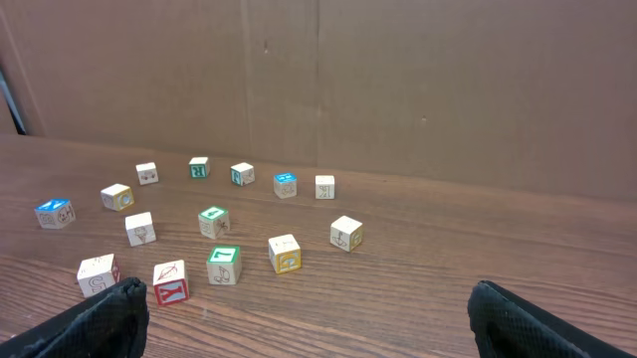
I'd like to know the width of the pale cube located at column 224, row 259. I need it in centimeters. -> roughly 3.6 centimeters
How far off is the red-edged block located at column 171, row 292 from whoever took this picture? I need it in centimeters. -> roughly 32.2 centimeters
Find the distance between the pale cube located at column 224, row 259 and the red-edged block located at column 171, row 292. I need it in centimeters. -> roughly 5.9 centimeters
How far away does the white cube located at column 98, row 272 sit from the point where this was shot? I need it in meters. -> roughly 0.329 meters
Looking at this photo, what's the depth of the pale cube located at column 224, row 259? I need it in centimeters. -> roughly 34.6 centimeters
